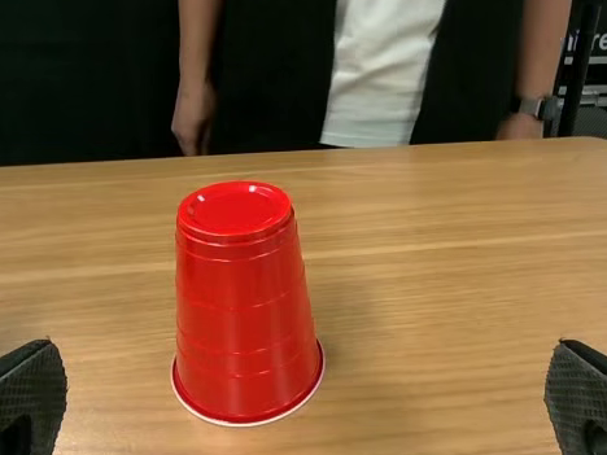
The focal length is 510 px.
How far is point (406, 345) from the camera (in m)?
0.332
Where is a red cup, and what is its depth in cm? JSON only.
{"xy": [249, 354], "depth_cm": 26.6}
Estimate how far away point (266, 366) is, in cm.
27.1
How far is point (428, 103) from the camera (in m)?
0.667
